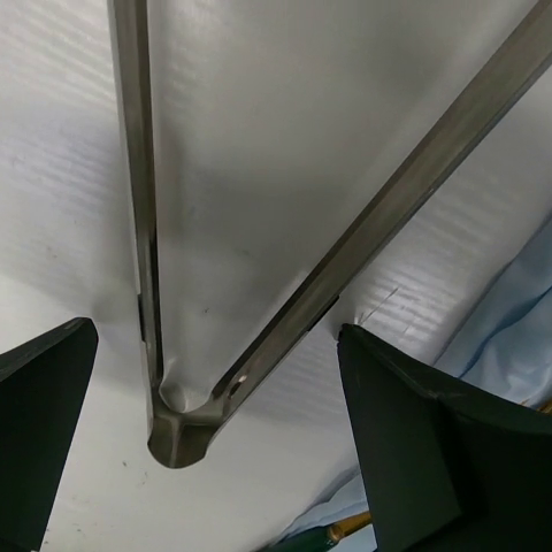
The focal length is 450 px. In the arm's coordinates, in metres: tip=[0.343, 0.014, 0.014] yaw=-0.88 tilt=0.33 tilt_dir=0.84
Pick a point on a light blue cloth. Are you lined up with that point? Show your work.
Light blue cloth: pixel (527, 344)
Spot straight below the gripper: (214, 324)
Gap right in the picture ≈ 0.091 m
Gap up in the picture ≈ 0.011 m (measured parallel to the ground, though from here the point appears below the landing spot)
Picture right, in the arm's axes = (cos(yaw), sin(yaw)) = (cos(-0.88), sin(-0.88)) = (0.637, -0.771)
Picture up, in the arm's axes = (-sin(yaw), cos(yaw)) = (0.771, 0.637)
Move = gap right × picture right + gap up × picture up = 0.091 × (0.637, -0.771) + 0.011 × (0.771, 0.637) = (0.066, -0.063) m
Target = tip + move = (0.343, 0.014) + (0.066, -0.063) = (0.409, -0.049) m
Length of the move = √(0.066² + (-0.063)²) = 0.091 m
Lined up (within 0.02 m)? 0.091 ≥ 0.02, so no
